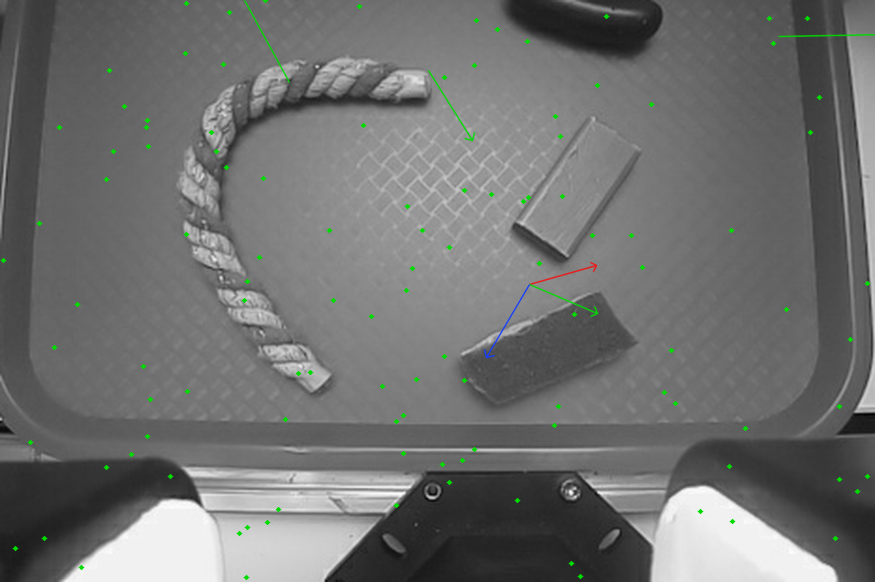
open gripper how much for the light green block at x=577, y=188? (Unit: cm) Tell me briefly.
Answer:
3.1 cm or so.
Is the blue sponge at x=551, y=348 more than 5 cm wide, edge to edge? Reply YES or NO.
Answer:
NO.
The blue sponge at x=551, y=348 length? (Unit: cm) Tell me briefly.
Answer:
7.1 cm.
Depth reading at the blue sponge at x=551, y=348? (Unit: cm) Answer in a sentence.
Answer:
The camera is 27.3 cm from the blue sponge at x=551, y=348.
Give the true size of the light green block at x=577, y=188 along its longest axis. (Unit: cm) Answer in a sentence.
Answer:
I'd put the light green block at x=577, y=188 at 6.1 cm.
